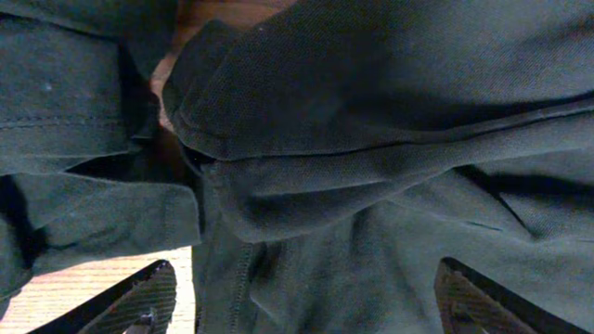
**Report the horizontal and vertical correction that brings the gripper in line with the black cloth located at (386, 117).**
right 0.036 m, up 0.036 m

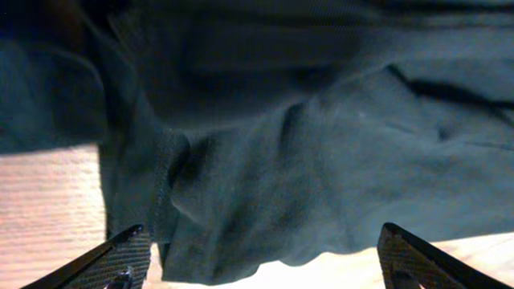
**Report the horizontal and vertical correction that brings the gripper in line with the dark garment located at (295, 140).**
right 0.019 m, up 0.016 m

